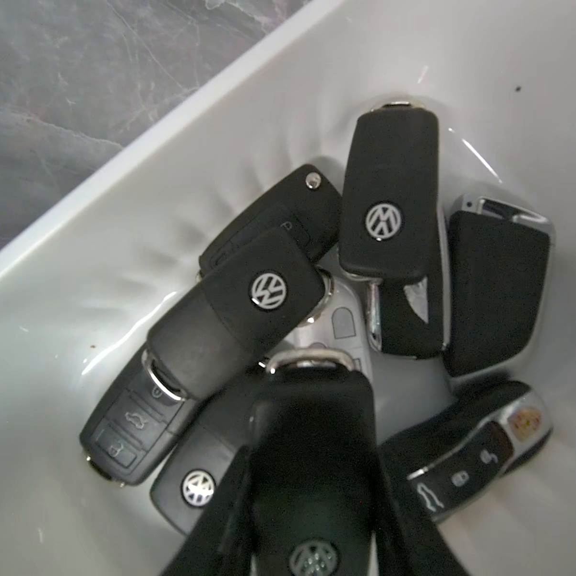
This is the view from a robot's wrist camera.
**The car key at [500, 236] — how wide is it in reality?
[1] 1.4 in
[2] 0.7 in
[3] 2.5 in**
[1] 1.4 in

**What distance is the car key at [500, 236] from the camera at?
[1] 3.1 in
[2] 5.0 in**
[2] 5.0 in

